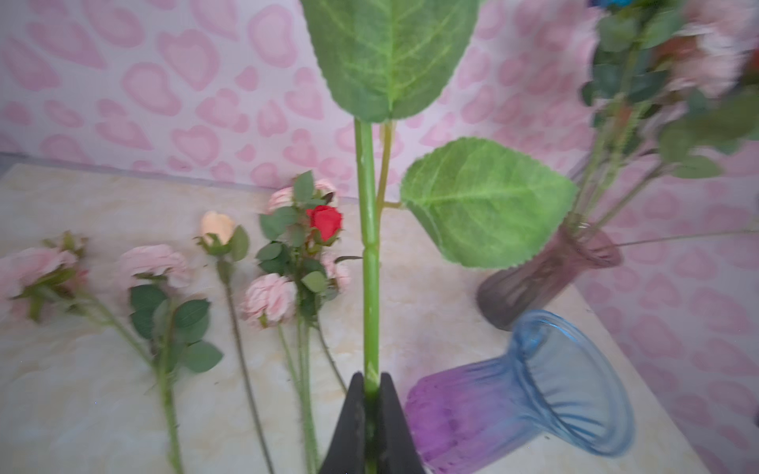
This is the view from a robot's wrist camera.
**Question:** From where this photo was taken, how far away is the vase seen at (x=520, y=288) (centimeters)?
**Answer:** 45.4 centimeters.

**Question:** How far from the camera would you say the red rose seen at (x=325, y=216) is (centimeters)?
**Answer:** 40.3 centimeters.

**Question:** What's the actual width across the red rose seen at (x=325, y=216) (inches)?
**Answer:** 1.7 inches.

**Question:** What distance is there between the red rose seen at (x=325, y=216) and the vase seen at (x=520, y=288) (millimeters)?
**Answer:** 348 millimeters.

